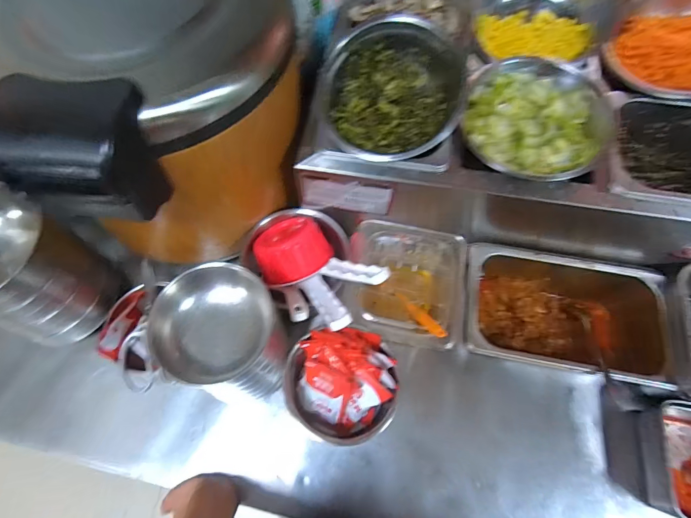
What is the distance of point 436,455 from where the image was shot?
0.568 metres

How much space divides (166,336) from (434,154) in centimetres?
38.8

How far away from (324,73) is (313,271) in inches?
10.59

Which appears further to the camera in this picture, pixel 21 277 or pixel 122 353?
pixel 122 353

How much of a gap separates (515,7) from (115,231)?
2.246 ft

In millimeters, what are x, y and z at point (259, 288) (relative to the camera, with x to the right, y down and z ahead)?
(-97, 33, 441)

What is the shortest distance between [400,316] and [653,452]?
0.372 metres

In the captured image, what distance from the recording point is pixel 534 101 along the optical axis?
55.7 cm

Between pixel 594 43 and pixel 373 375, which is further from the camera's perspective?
pixel 594 43

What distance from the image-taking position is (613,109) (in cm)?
52.6

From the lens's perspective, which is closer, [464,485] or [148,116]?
[148,116]

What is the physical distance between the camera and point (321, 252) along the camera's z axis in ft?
1.885

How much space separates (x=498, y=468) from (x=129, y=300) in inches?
22.85

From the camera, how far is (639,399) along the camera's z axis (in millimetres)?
622

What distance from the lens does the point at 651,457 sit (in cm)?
55.8

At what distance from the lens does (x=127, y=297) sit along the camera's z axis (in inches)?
22.68

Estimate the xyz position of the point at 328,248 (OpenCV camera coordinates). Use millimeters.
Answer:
(-26, -16, 584)

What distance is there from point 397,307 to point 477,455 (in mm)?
236

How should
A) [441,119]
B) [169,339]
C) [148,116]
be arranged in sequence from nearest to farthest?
[148,116] → [169,339] → [441,119]

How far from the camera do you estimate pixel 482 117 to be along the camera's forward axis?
0.539 metres

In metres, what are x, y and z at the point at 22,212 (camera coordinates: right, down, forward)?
(-0.425, -0.062, 0.492)

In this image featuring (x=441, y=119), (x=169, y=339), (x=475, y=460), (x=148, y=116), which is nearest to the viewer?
(x=148, y=116)

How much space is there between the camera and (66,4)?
0.480 metres
